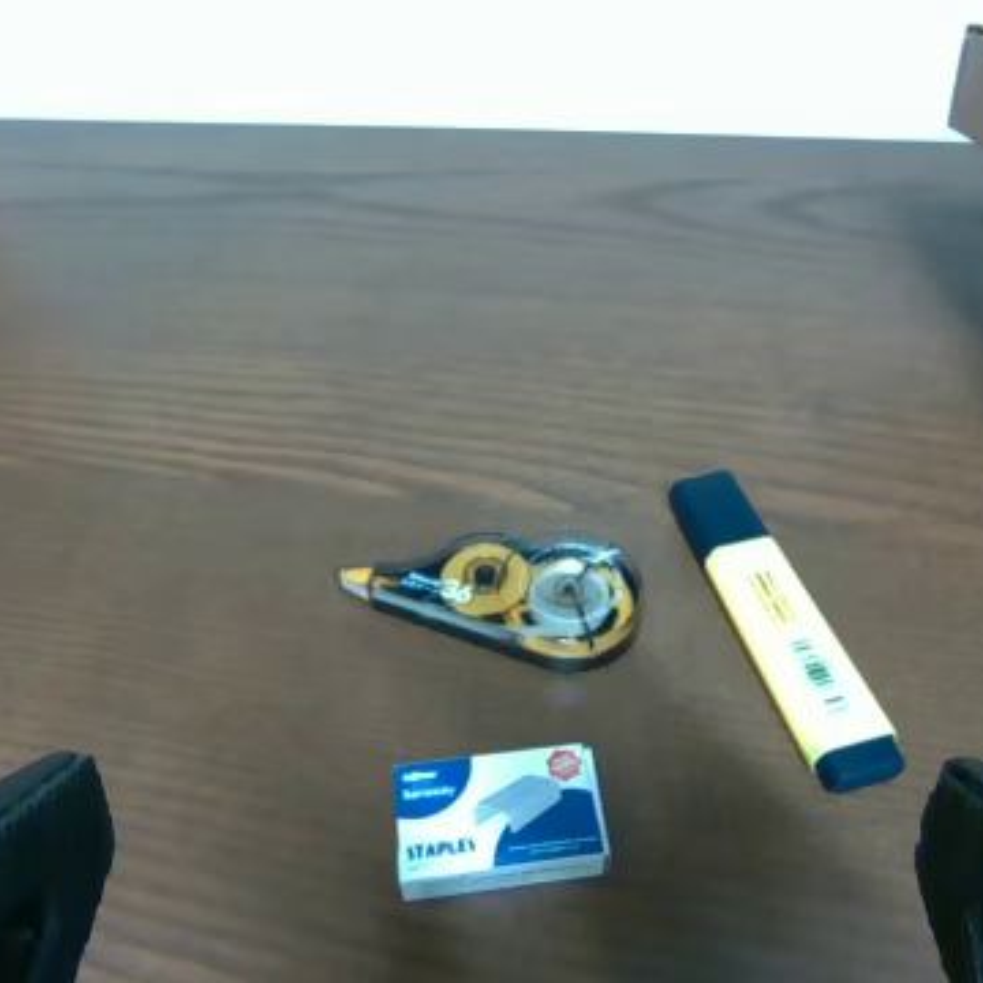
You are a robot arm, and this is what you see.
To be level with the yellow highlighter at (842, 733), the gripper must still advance 4.5 in.
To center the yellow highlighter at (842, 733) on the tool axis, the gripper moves 3.6 in to the right and 3.6 in down.
